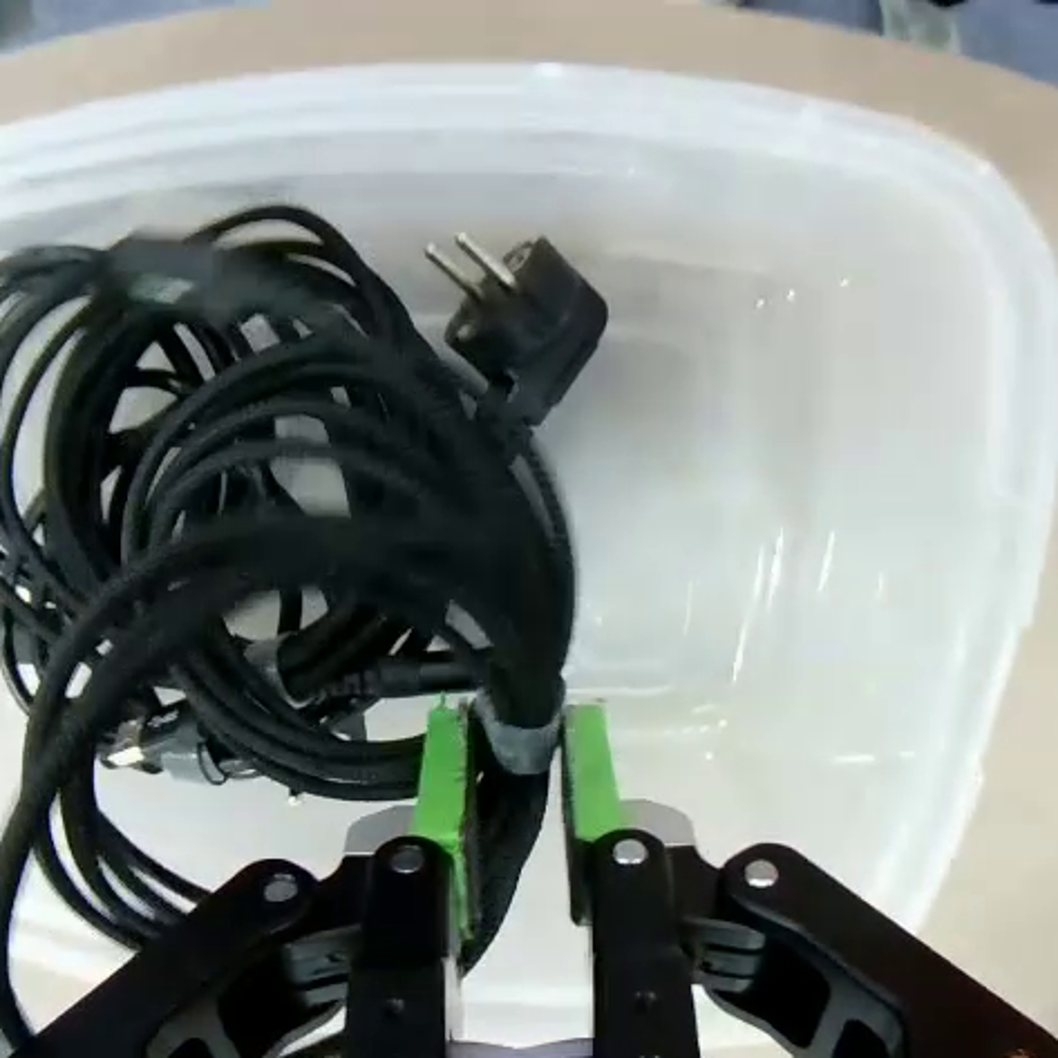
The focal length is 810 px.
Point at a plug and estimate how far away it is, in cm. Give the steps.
Pixel: (529, 325)
Opposite edges: (462, 354), (565, 258)
Span in the image = √((565 - 462)² + (354 - 258)²) = 141 px
Real span ≈ 3.4 cm
Depth = focal length · real span / span in the image = 810 · 3.4 / 141 = 19.5 cm
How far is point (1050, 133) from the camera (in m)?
0.199
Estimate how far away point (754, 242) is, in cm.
21.0
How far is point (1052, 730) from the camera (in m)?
0.271
